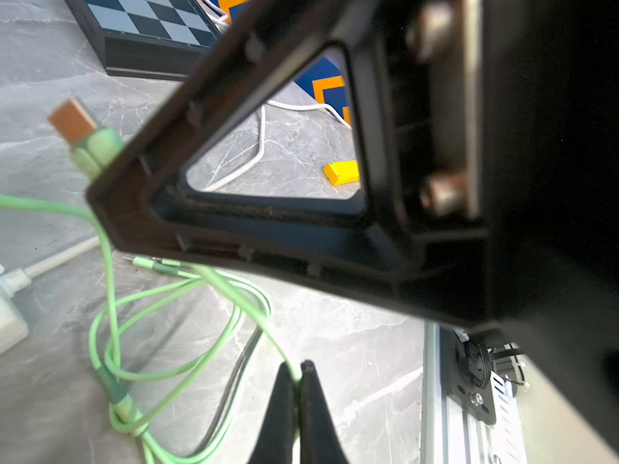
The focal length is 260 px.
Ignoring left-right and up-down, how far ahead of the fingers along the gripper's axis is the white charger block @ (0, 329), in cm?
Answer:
About 2.8 cm.
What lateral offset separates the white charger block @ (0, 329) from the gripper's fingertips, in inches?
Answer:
Left by 5.6 in.
